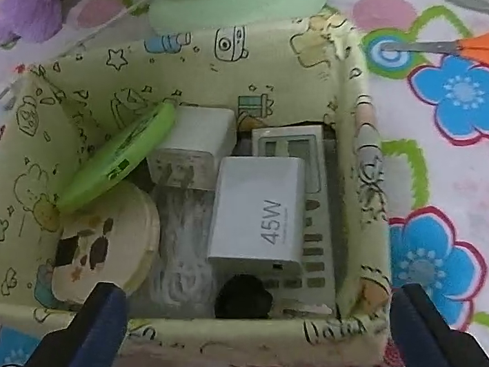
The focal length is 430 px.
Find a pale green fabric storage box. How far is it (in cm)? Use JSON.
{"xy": [185, 338], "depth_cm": 14.0}
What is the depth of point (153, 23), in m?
0.370
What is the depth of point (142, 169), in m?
0.243
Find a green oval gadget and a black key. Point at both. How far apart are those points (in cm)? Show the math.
Green oval gadget: pixel (119, 155), depth ≈ 20.5 cm
Black key: pixel (247, 296), depth ≈ 20.5 cm
Gap in the image plane ≈ 9.5 cm
Depth gap = 20.5 − 20.5 = 0.0 cm
Straight-line distance = √(gap in the image plane² + depth gap²) = √(9.5² + 0.0²) = 9.5 cm
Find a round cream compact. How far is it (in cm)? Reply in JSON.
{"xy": [102, 248], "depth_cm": 21.7}
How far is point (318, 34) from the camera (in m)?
0.205
